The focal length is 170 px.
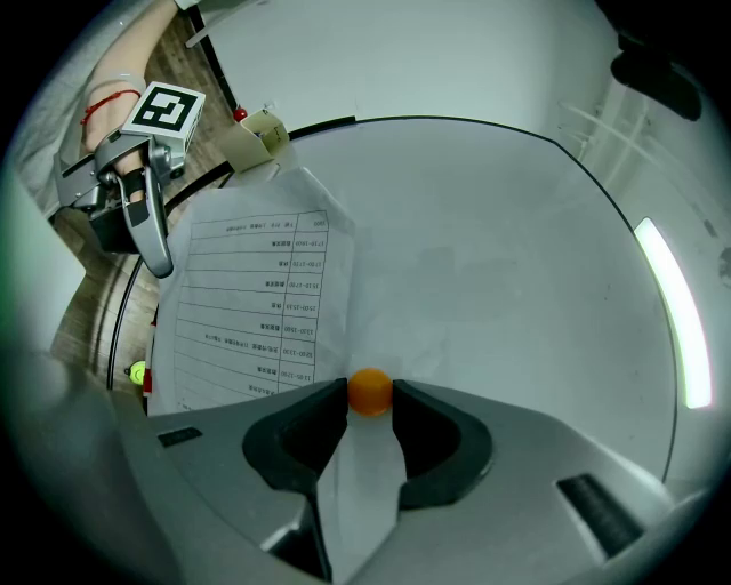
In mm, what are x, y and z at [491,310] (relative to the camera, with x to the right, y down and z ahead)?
(89, 12, 109)

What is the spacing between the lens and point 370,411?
101 millimetres

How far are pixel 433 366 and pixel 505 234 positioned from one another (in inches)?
5.45

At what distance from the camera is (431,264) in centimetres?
13.0

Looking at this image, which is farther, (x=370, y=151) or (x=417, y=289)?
(x=370, y=151)

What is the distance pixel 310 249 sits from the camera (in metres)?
0.150

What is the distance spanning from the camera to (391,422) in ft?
0.293

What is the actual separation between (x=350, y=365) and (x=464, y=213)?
0.559 feet

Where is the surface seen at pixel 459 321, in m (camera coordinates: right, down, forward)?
(0.063, 0.020, 0.110)

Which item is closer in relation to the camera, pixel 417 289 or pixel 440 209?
pixel 417 289

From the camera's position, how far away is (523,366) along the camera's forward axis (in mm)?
90

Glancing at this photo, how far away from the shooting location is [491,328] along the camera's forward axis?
104mm

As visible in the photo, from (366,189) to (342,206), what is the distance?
38 millimetres

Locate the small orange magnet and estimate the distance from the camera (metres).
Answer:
[368, 390], 0.103 metres

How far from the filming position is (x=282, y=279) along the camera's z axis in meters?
0.141

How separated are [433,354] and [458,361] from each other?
17 millimetres

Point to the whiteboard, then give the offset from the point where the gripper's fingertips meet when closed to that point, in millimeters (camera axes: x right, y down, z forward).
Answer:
(491, 253), offset (113, -87, 21)

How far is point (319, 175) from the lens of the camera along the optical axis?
215 mm

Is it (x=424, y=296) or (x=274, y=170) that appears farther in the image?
(x=274, y=170)
